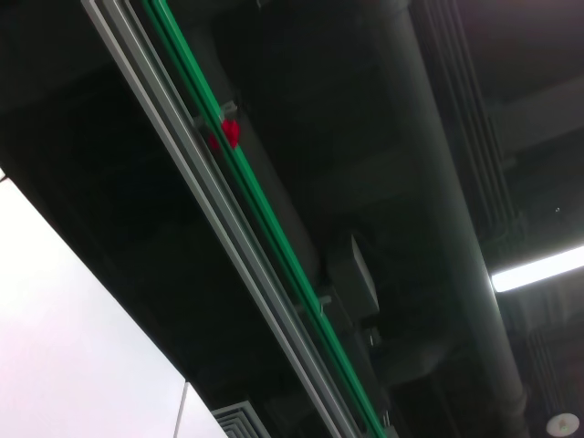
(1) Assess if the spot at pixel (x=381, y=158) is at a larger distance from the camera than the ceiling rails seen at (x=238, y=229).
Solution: yep
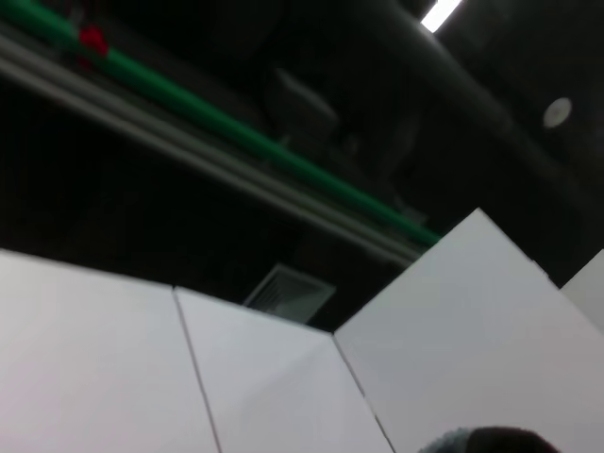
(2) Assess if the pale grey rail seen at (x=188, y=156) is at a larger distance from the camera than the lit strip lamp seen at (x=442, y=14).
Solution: nope
